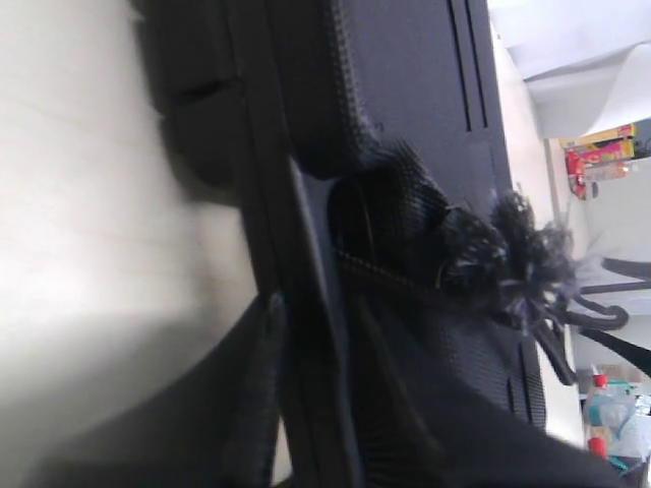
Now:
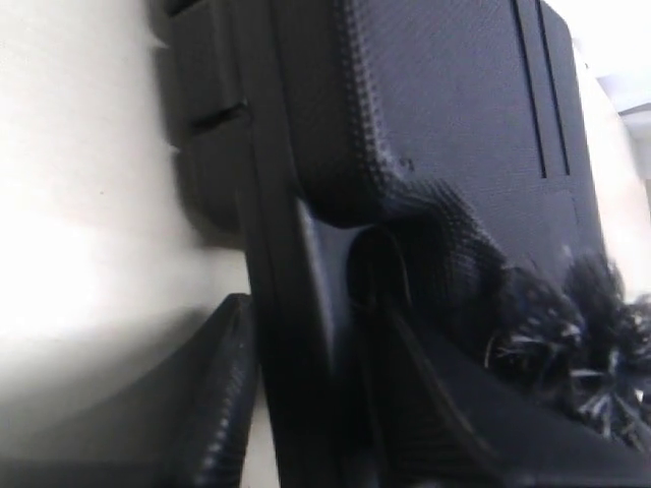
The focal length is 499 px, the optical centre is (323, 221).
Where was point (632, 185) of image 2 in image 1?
[534, 145]
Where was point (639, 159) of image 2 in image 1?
[540, 121]
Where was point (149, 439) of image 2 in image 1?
on the gripper
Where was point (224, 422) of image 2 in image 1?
on the gripper
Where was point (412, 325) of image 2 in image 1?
on the gripper
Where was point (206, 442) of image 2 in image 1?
on the gripper
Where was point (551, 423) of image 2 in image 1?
on the gripper
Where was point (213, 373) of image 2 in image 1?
on the gripper
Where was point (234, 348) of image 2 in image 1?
on the gripper
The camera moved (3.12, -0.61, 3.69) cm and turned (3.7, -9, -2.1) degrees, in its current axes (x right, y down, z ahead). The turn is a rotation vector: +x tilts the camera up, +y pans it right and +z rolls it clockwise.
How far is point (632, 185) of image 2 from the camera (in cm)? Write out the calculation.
Same point in image 1: (534, 145)
Lens distortion: small
With the camera's turn undone = (534, 145) rotated by (-3.7, 9, 2.1) degrees = (634, 183)
Parallax in x = 634 - 632 = 2 px, too small to triangulate
Depth ≈ 83.3 cm
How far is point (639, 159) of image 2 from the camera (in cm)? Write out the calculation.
Same point in image 1: (540, 121)
Lens distortion: small
With the camera's turn undone = (540, 121) rotated by (-3.7, 9, 2.1) degrees = (641, 157)
Parallax in x = 641 - 639 = 2 px, too small to triangulate
Depth ≈ 96.2 cm
